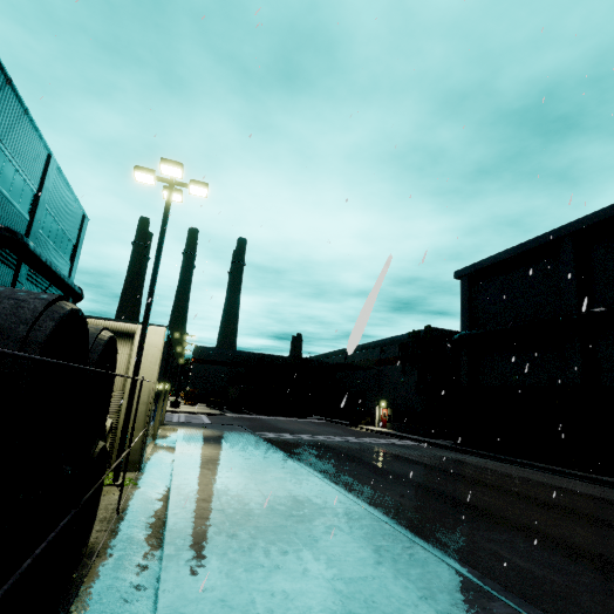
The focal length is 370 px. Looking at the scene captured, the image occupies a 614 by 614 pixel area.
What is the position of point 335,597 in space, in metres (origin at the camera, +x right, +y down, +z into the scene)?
(0.43, 4.24, 5.40)

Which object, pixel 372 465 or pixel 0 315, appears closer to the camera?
pixel 0 315

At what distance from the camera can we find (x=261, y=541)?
7.25 meters

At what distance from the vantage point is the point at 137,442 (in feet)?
42.8

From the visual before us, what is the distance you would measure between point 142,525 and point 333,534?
4137 mm

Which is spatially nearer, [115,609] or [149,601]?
[115,609]

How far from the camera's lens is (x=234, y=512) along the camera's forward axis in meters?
8.89

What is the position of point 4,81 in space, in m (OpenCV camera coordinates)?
(-12.84, -9.57, 16.50)

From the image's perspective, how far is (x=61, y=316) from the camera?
3469 mm

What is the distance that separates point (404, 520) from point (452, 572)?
383 centimetres

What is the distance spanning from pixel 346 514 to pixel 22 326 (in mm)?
8743

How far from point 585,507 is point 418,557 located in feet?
34.5

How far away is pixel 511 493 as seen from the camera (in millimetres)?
14719

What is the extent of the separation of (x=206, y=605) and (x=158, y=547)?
3.01 meters

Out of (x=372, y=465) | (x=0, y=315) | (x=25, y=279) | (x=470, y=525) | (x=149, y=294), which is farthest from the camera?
(x=25, y=279)

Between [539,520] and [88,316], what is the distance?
52.9 feet

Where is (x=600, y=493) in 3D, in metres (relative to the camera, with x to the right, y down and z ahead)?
(13.11, 8.35, 16.19)

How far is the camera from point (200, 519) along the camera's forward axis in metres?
8.24

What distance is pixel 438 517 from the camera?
10723mm

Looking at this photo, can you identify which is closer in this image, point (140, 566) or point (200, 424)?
point (140, 566)

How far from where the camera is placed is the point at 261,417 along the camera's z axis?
50312 mm

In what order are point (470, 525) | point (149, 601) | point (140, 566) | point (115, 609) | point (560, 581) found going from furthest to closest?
point (470, 525) > point (560, 581) > point (140, 566) > point (149, 601) > point (115, 609)

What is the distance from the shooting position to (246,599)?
5.18m
